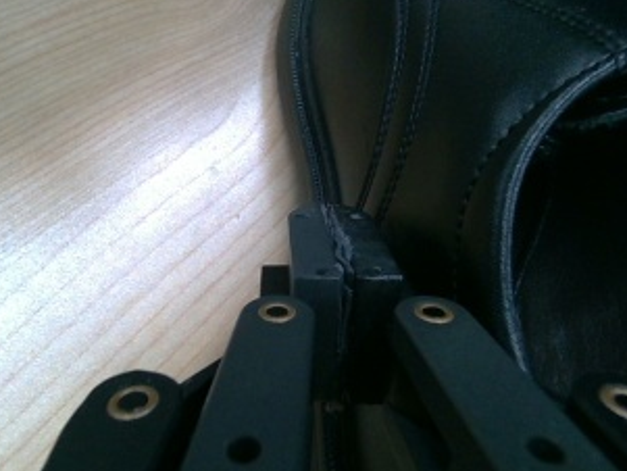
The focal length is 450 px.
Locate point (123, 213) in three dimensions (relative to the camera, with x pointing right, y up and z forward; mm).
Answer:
(-57, 7, 132)

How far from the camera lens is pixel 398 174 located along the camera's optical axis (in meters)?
0.105

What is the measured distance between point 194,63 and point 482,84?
104 millimetres

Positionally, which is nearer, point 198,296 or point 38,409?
point 38,409

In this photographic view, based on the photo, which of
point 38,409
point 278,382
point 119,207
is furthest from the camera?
point 119,207

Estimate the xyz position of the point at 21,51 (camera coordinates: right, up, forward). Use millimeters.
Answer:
(-90, 57, 132)

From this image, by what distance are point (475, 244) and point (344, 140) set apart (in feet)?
0.204

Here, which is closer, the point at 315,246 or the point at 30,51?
the point at 315,246

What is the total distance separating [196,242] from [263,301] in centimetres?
6.6

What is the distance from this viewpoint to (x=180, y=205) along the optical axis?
0.139 meters

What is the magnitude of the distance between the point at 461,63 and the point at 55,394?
0.125 m

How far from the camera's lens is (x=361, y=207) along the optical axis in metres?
0.124

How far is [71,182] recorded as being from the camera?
0.420 ft

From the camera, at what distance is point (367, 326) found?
0.278 feet

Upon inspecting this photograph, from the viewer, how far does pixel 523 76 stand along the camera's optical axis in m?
0.084

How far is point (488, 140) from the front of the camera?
0.085 m

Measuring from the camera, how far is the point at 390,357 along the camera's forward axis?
0.281 ft

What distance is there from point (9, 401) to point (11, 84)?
0.297 feet

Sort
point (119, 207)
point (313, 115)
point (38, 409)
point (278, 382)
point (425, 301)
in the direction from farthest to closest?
point (313, 115) → point (119, 207) → point (38, 409) → point (425, 301) → point (278, 382)

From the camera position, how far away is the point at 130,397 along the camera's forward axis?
6.0 centimetres

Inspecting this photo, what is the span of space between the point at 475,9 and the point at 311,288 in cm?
7.1

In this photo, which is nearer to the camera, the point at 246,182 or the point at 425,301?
the point at 425,301

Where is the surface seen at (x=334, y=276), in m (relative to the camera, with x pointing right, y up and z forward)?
(0.004, -0.007, 0.082)
